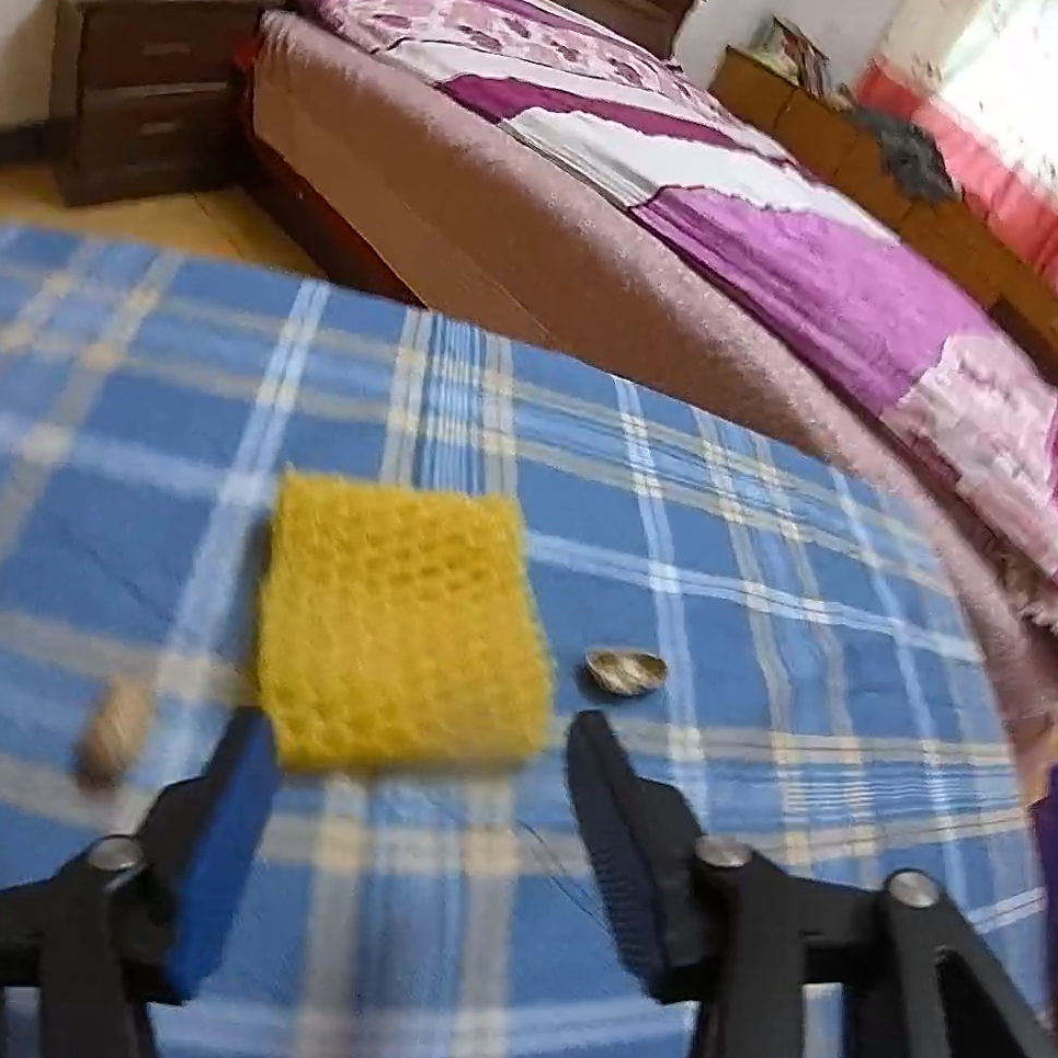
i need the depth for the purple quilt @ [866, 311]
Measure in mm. 740 millimeters
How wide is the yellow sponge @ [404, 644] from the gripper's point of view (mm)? 74 millimeters
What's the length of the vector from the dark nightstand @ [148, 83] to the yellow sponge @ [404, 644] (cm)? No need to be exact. 149 centimeters
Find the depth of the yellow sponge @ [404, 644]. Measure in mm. 170 millimeters
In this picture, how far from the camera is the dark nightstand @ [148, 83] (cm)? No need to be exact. 109 centimeters
